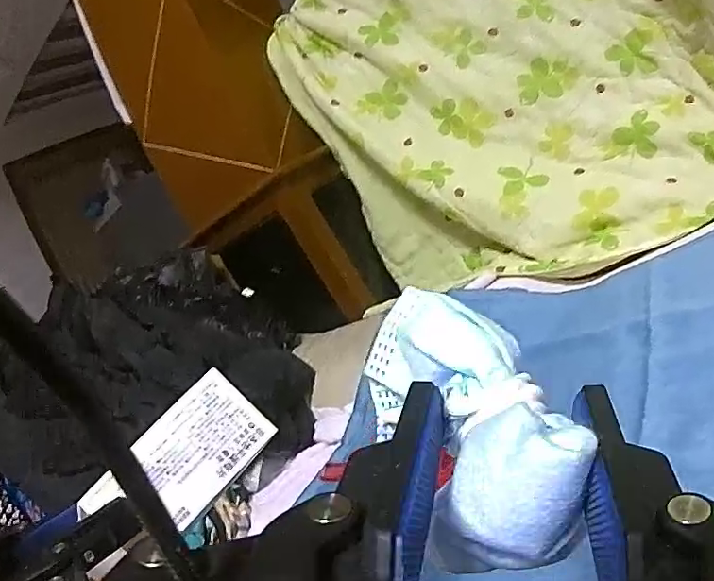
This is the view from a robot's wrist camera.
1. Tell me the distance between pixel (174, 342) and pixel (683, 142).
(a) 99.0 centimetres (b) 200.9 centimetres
(a) 99.0 centimetres
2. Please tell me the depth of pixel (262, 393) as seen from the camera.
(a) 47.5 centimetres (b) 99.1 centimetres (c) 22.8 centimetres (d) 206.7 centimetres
(b) 99.1 centimetres
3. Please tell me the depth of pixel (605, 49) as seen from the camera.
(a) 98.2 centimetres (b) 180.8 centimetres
(a) 98.2 centimetres
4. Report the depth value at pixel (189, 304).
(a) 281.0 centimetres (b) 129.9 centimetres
(b) 129.9 centimetres
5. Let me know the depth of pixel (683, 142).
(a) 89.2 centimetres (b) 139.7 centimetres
(a) 89.2 centimetres
